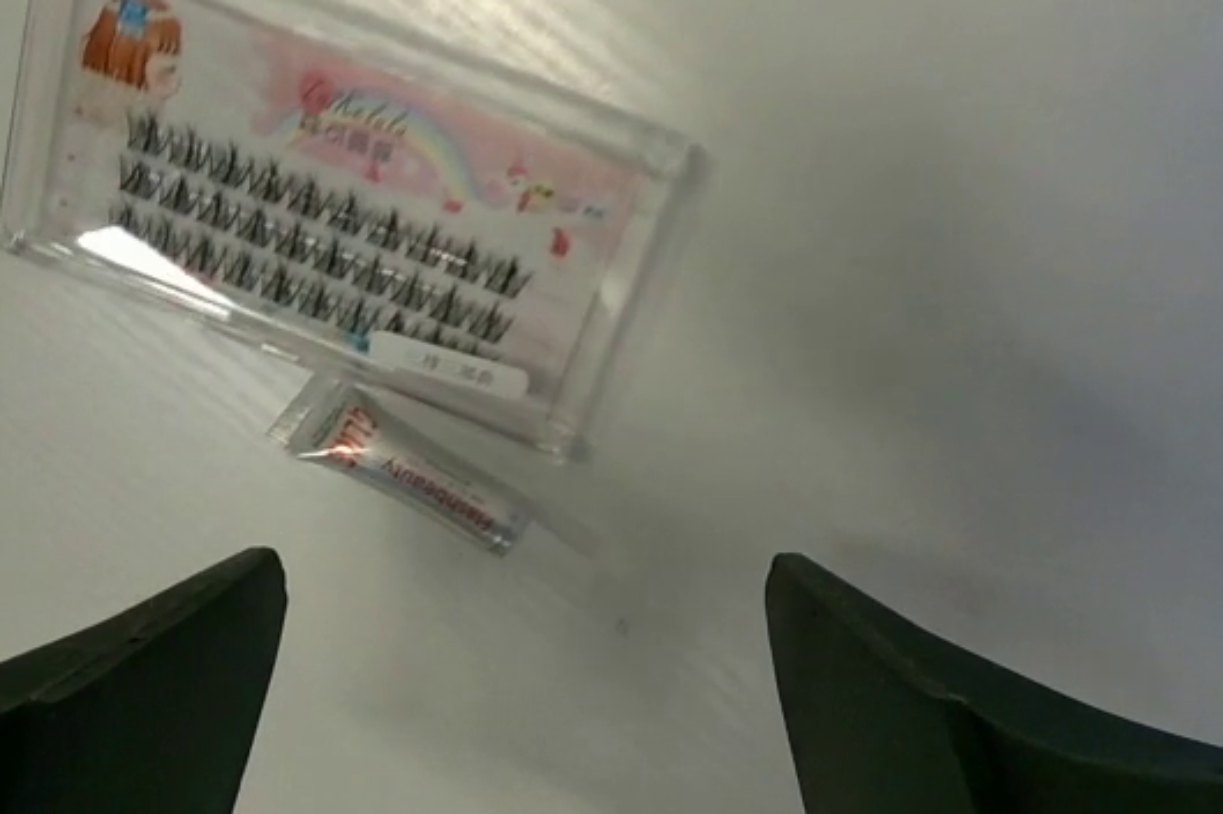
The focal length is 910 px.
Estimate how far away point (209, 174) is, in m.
0.172
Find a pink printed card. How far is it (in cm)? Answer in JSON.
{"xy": [368, 200], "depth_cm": 17.0}
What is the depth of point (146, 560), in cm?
20.2
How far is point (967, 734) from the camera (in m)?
0.078
